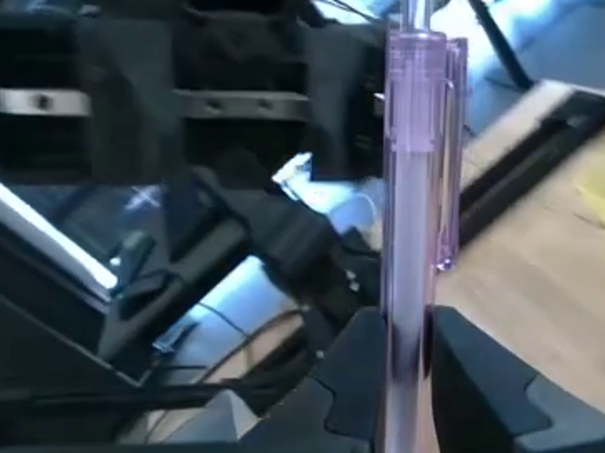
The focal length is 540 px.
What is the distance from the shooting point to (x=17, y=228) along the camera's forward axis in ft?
10.697

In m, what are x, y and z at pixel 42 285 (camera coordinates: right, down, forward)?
(-1.419, 0.329, 3.132)

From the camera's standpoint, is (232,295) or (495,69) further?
(495,69)

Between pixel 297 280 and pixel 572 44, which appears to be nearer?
pixel 297 280

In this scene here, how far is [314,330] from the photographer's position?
0.642m

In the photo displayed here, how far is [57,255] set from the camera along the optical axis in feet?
10.898

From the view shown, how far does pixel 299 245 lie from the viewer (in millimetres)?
569

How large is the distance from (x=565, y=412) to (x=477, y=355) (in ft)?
0.064

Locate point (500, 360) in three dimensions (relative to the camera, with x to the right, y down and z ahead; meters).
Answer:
(0.030, 0.020, 0.078)

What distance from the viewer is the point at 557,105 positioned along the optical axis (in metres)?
0.648

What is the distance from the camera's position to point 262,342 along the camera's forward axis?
76.6 centimetres

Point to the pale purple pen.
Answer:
(412, 189)

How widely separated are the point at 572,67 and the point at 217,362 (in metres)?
2.406

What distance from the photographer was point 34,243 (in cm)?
327.2

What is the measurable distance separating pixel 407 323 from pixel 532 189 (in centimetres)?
56.1

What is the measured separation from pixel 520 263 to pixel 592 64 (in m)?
2.315

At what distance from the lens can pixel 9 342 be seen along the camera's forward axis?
116.66 inches

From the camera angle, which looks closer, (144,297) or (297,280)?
(297,280)
